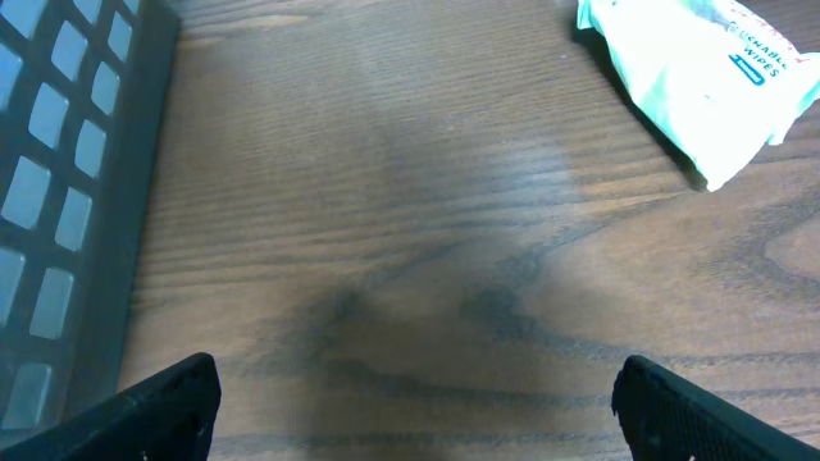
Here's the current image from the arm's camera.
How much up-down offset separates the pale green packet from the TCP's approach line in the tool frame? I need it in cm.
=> Shift 5.1 centimeters up to line up.
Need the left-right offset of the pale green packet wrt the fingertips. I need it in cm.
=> Around 13.8 centimeters right.
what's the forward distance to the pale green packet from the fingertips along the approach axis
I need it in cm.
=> Approx. 12.3 centimeters.
